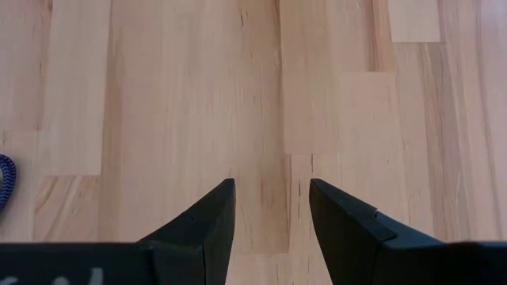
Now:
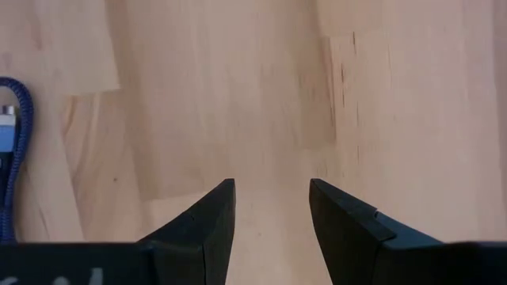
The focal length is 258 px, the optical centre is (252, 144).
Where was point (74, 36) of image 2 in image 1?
[71, 123]
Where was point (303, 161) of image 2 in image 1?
[258, 265]
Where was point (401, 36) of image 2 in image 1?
[354, 161]
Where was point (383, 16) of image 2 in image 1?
[340, 143]
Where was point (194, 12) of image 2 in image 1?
[179, 118]
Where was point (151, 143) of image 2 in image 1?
[118, 229]
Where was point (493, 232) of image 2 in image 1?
out of view
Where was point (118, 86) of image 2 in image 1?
[99, 173]
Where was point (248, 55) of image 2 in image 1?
[220, 160]
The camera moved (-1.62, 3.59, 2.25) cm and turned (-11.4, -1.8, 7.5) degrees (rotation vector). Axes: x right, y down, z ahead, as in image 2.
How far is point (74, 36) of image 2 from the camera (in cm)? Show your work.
Match in image 1: (71, 123)
Lens distortion: small
Without the rotation = (71, 123) rotated by (11.4, 1.8, -7.5) degrees = (74, 95)
Parallax in y = 95 - 36 = 59 px
Pixels from centre = 95 - 144 = -49 px
Depth = (focal length · move down - pixels from centre · move ahead) / parallax = (258 · 3.59 - (-49) · 2.25) / 59 = (926.22 - (-110.25)) / 59 = 1036.47 / 59 = 17.6 cm
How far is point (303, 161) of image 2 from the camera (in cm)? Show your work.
Match in image 1: (258, 265)
Lens distortion: small
Without the rotation = (258, 265) rotated by (11.4, 1.8, -7.5) degrees = (277, 205)
Parallax in y = 205 - 161 = 44 px
Pixels from centre = 205 - 144 = 61 px
Depth = (focal length · move down - pixels from centre · move ahead) / parallax = (258 · 3.59 - 61 · 2.25) / 44 = (926.22 - 137.25) / 44 = 788.97 / 44 = 17.9 cm
